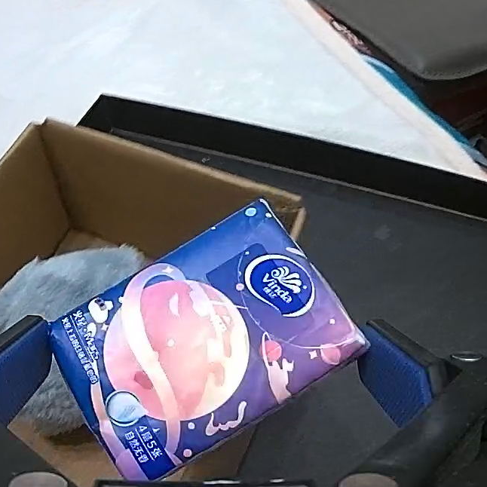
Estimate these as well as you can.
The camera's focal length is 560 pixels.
**how big is the tissue pack lengthwise**
61 millimeters

**Please work out how wide the tissue pack is.**
43 millimeters

**nearer the camera? the tissue pack or the black tray**
the tissue pack

**If you stretched a string from the box near x=66, y=187 straight to the tissue pack near x=179, y=357, how long would it be?**
226 millimeters

**How far into the scene is the box near x=66, y=187, counting from the camera?**
327 millimeters

